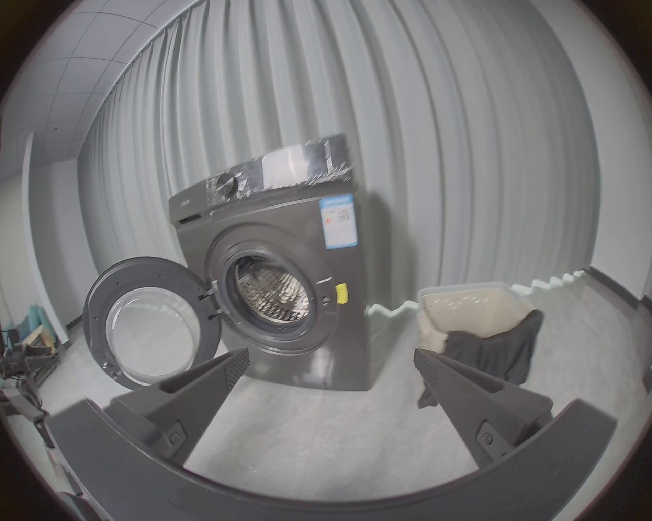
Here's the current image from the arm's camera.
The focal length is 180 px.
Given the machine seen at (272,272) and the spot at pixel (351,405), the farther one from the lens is the machine seen at (272,272).
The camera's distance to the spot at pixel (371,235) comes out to 95.7 centimeters.
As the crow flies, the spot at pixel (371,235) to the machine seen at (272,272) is 55.4 centimeters.
